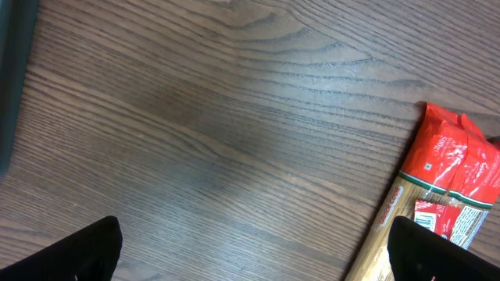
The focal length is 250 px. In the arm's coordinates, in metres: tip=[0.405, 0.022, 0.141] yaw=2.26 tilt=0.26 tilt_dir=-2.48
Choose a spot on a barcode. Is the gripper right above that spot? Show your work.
Barcode: pixel (424, 218)
Going straight down, the gripper lands at: (249, 146)
Offset right in the picture ≈ 0.150 m
Offset up in the picture ≈ -0.051 m
Picture right, in the arm's axes = (cos(yaw), sin(yaw)) = (cos(2.26), sin(2.26)) = (-0.636, 0.772)
Picture up, in the arm's axes = (-sin(yaw), cos(yaw)) = (-0.772, -0.636)
Move = offset right * picture right + offset up * picture up = 0.150 * (-0.636, 0.772) + (-0.051) * (-0.772, -0.636) = (-0.056, 0.148) m
Target = tip + move = (0.405, 0.022) + (-0.056, 0.148) = (0.349, 0.170) m
Distance to move = sqrt((-0.056)^2 + 0.148^2) = 0.158 m
Lined up (within 0.02 m)? 0.158 >= 0.02, so no
